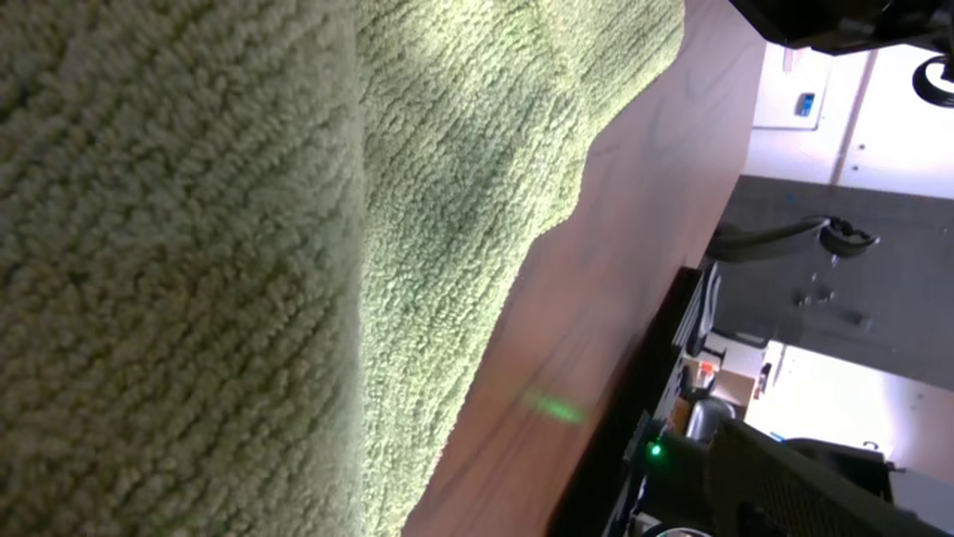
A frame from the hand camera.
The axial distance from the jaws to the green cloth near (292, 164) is one centimetre.
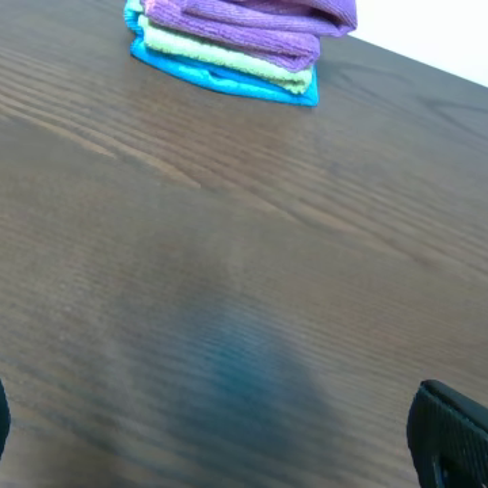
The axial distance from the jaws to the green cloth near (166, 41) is thirty-two centimetres.
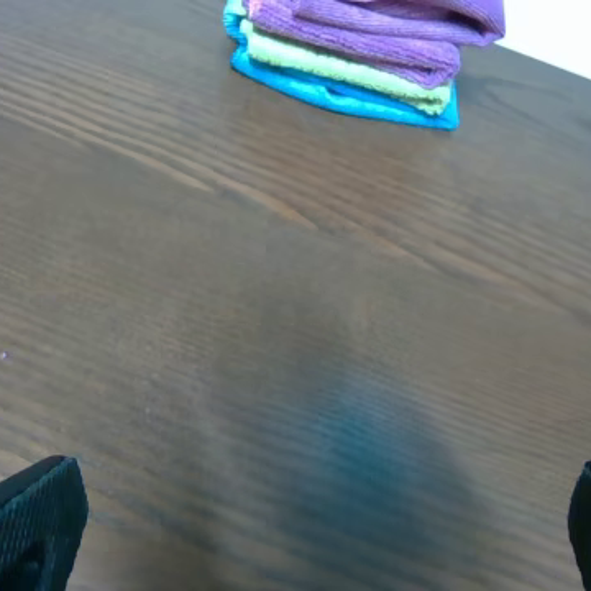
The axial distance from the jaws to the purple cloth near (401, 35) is thirty-two centimetres.
